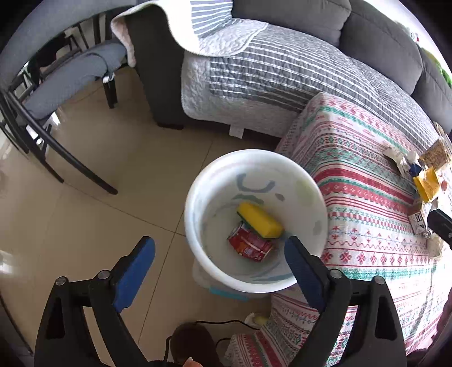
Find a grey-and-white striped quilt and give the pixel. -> (282, 70)
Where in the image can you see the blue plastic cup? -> Not found.
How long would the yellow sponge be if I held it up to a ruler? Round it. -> 11 cm.
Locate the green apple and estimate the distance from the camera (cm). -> No green apple visible.
